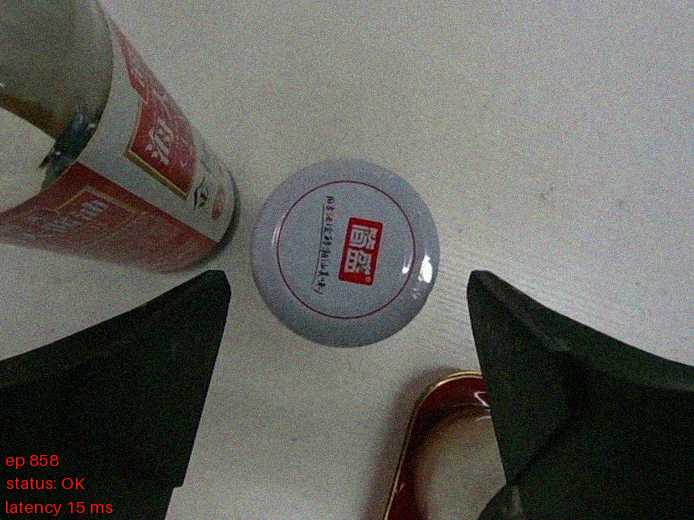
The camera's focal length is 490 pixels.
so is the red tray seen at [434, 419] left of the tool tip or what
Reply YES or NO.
NO
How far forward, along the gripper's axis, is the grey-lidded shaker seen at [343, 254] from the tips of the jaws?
0.010 meters
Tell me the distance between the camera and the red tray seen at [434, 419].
0.230 meters
